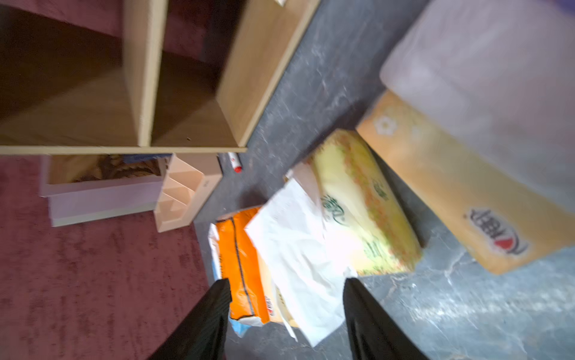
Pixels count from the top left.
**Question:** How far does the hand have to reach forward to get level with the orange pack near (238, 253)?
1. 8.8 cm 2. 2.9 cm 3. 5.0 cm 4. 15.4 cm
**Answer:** 4

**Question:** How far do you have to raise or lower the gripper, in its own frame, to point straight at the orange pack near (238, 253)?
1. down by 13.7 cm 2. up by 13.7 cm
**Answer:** 1

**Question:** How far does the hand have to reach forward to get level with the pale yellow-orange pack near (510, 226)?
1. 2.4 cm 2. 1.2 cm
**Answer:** 1

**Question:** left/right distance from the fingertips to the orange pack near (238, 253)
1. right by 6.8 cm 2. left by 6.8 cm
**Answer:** 2

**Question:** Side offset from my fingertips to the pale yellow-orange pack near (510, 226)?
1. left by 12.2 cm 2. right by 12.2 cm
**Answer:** 2

